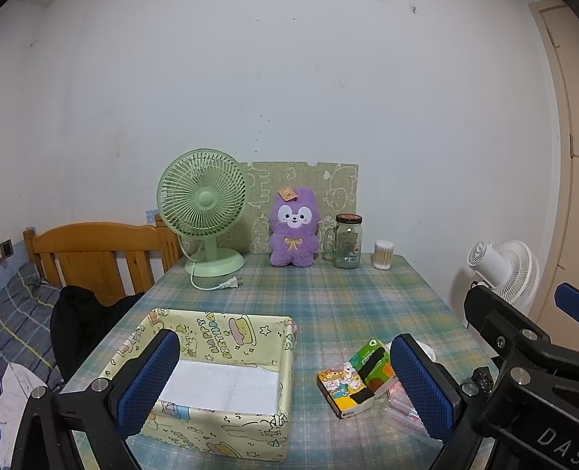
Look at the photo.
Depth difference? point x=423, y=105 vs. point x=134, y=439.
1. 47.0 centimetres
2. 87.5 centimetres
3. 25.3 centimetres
1. 47.0 centimetres
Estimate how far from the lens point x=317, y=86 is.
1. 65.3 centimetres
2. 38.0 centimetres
1. 65.3 centimetres
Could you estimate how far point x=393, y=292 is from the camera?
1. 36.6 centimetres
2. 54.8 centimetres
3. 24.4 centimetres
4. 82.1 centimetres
2. 54.8 centimetres
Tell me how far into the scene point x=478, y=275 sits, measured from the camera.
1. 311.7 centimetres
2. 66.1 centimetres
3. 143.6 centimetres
2. 66.1 centimetres
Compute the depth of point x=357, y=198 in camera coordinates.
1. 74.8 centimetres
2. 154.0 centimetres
1. 74.8 centimetres
